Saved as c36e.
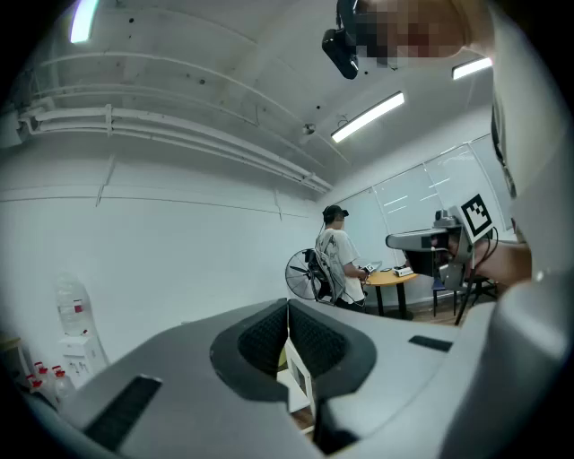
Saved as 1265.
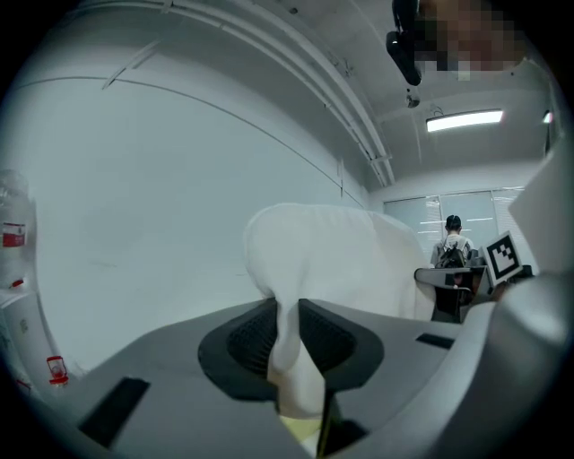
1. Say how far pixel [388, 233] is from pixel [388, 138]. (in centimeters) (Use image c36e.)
roughly 205 cm
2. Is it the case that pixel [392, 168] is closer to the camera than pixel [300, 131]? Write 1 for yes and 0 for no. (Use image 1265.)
0
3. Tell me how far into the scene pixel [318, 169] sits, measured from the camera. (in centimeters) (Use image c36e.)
Depth: 345 cm.
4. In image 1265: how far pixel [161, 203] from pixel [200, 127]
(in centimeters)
I'd say 55 cm.
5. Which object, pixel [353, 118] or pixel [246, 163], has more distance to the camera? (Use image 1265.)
It would be pixel [353, 118].
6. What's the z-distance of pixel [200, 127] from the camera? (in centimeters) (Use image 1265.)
The camera is 66 cm from pixel [200, 127].
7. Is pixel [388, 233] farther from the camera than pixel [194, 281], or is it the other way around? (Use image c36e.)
My answer is pixel [388, 233].
